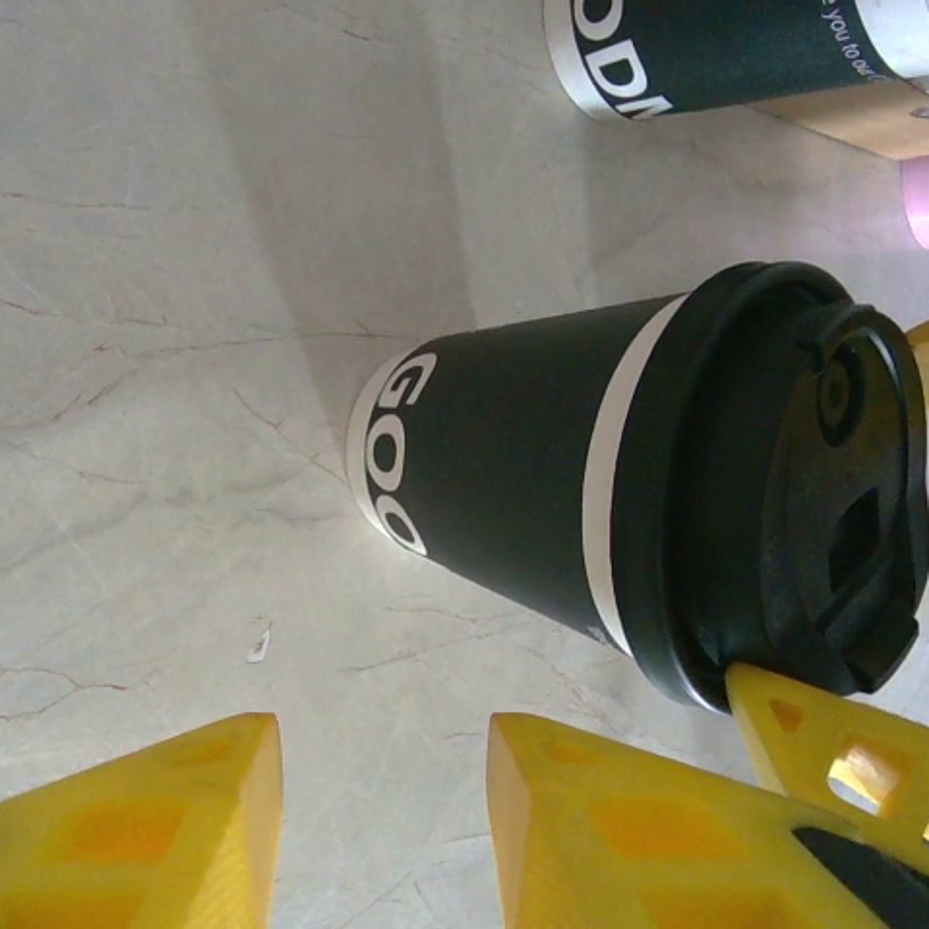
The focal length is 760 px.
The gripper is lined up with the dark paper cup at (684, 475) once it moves 4.9 centimeters to the right and 1.7 centimeters up.
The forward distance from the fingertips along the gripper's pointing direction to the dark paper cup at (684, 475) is 4.3 centimeters.
